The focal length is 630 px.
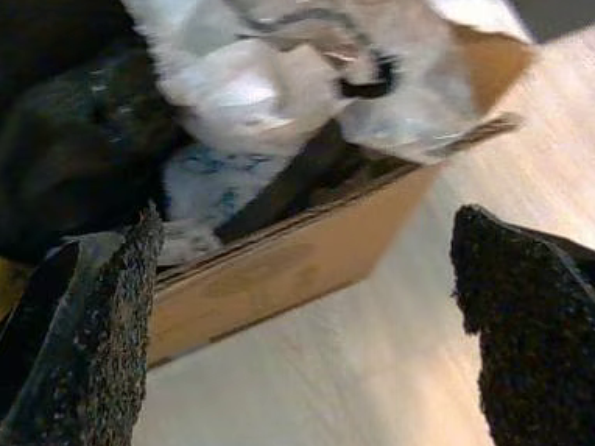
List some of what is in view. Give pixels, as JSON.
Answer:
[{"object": "open brown cardboard box", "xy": [326, 248]}]

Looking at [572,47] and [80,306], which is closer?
[80,306]

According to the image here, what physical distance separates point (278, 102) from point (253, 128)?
0.021 m

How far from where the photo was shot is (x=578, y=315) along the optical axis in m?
0.076

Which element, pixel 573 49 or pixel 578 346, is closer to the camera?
pixel 578 346

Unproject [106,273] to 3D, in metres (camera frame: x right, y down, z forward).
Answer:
(-0.025, 0.007, 0.080)

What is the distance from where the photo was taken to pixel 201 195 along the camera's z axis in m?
0.430

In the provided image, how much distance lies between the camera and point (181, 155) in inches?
16.78

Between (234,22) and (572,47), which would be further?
(572,47)

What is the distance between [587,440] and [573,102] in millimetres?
771

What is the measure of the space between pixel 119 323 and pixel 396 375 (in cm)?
61.1

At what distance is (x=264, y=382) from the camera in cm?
66.4

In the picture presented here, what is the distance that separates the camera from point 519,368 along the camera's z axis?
0.089m

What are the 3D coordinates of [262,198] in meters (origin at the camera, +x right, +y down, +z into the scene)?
(-0.023, -0.016, 0.405)

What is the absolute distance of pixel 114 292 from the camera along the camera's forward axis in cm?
7.8

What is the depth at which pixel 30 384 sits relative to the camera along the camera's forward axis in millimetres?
63

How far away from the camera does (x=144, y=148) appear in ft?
1.322

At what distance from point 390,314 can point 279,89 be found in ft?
1.367
